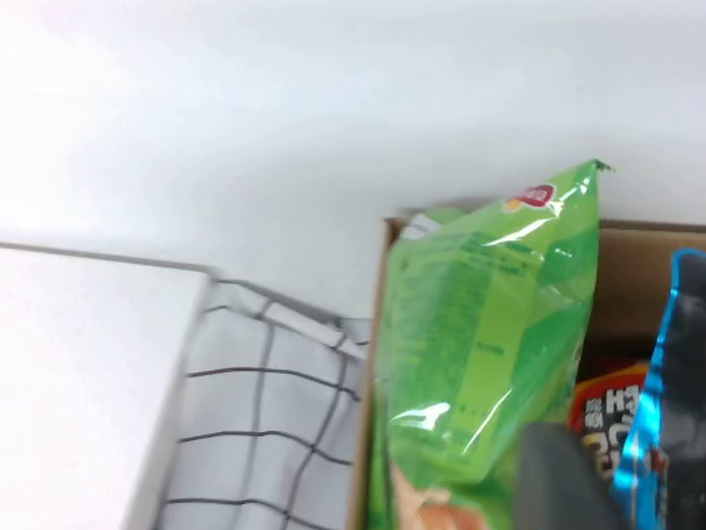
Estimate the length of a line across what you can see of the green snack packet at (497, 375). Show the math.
Physical size ≈ 7.1 cm
Edges: (377, 364), (573, 382)
Apparent size = √((573 − 377)² + (382 − 364)²) = 197 px
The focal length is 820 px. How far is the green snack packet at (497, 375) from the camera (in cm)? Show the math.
Distance from the camera = focal length × physical size / apparent size = 820 × 7.1 / 197 = 29.6 cm
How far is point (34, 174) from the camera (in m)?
0.441
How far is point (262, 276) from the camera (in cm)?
49.9
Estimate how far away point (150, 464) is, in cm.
44.5
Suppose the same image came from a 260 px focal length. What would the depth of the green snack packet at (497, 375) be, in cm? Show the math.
Distance from the camera = focal length × physical size / apparent size = 260 × 7.1 / 197 = 9.4 cm
